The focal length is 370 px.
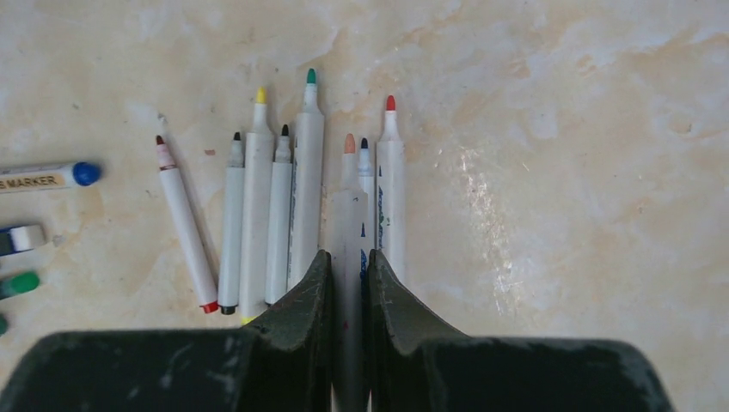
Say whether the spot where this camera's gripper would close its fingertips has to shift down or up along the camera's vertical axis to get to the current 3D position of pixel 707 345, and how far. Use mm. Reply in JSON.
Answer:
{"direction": "down", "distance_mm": 44}

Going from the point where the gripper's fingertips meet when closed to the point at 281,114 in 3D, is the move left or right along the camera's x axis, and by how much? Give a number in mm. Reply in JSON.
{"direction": "left", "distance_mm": 35}

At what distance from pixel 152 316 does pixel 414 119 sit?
164 mm

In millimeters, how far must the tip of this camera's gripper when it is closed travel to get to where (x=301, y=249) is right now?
33

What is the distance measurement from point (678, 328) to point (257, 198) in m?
0.206

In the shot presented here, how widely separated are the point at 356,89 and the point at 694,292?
182mm

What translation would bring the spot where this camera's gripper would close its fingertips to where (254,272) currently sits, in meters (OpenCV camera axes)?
(-0.047, 0.009, 0.024)

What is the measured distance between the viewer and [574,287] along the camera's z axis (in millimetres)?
174

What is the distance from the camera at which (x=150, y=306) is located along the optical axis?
0.617 feet

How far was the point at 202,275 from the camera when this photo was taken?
0.178 metres

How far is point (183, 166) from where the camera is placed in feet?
0.587

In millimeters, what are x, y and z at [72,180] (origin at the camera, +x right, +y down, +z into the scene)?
(-136, -13, 171)

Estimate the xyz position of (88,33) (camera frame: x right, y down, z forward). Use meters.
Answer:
(-0.131, -0.083, 0.174)

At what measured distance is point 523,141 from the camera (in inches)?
6.60

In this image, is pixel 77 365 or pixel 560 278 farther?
pixel 560 278

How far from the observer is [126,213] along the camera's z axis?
0.601 ft

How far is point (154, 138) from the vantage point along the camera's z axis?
7.02 inches

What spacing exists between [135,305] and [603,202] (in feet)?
0.767

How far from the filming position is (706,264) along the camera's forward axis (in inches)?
6.64

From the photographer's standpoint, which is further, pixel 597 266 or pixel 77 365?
pixel 597 266

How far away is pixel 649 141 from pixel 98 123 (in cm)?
25.8

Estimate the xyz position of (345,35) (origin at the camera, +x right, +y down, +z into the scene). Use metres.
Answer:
(-0.009, -0.078, 0.167)

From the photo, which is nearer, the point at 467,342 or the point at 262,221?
the point at 467,342

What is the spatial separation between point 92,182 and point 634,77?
254mm

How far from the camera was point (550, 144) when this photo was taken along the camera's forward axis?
0.548 ft
